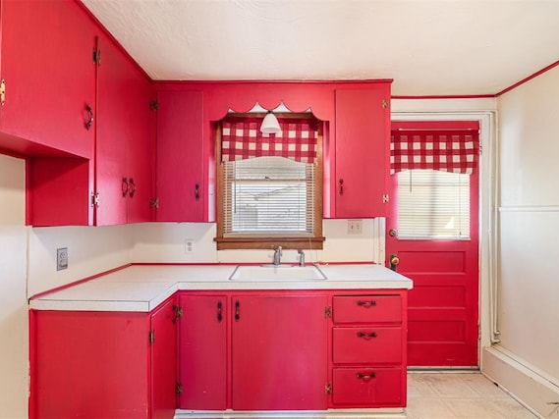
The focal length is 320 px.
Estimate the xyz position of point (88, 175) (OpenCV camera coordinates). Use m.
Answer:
(-0.94, -0.17, 1.54)

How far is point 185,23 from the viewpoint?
163cm

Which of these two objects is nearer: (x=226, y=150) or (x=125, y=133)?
(x=125, y=133)

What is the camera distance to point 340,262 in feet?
8.66

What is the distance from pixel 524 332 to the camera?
2.42m

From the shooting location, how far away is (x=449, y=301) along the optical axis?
275 centimetres

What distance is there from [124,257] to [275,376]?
1.43m

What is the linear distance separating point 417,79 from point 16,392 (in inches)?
119

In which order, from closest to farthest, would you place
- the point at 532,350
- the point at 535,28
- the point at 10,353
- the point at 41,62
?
the point at 41,62
the point at 10,353
the point at 535,28
the point at 532,350

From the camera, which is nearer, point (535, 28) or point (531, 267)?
point (535, 28)

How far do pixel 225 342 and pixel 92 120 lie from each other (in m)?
1.47

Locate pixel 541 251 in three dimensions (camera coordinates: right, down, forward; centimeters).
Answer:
(178, 29, 225)

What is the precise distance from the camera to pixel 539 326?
227 centimetres

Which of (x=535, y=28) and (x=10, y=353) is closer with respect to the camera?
(x=10, y=353)

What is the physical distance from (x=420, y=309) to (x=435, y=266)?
0.38 metres

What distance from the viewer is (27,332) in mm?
1507

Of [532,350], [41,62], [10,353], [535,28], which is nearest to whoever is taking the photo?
[41,62]

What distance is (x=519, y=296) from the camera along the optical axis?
2471 mm

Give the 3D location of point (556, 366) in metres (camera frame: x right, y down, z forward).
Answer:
(1.78, 1.01, 2.14)

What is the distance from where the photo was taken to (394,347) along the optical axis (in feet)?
6.69

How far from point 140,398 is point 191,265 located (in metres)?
1.12

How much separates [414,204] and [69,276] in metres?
2.56

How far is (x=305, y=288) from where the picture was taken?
201 cm
